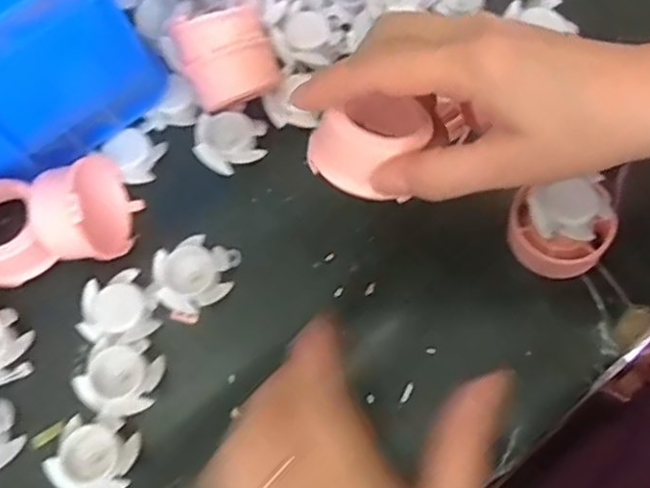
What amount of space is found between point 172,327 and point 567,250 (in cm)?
21.6

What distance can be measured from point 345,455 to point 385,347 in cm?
11.5

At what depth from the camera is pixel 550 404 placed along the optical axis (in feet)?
1.049

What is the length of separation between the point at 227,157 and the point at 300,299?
0.094 m

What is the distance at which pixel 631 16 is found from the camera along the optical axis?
38.9 centimetres

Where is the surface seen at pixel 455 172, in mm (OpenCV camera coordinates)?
(53, -29, 259)

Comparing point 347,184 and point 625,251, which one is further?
point 625,251

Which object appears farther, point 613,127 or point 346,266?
point 346,266

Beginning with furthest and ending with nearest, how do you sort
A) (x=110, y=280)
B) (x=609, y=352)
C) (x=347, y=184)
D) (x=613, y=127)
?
(x=110, y=280)
(x=609, y=352)
(x=347, y=184)
(x=613, y=127)

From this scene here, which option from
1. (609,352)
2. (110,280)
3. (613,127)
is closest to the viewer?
(613,127)

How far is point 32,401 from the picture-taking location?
0.359m

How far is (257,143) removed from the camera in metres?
0.395

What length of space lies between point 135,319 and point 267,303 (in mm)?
68

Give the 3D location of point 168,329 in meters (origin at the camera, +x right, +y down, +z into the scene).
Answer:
(-0.083, 0.046, 0.362)

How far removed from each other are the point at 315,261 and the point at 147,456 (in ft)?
0.435

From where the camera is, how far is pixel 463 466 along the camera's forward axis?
23.7 cm

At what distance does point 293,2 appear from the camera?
40.2 centimetres

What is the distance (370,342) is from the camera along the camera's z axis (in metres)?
0.344

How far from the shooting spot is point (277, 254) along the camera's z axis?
1.221 ft

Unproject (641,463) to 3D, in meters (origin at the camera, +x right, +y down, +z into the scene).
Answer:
(0.208, 0.145, 0.407)

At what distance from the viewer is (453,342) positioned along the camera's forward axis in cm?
34.1

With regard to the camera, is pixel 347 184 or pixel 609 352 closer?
pixel 347 184

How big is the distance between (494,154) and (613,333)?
0.144 m
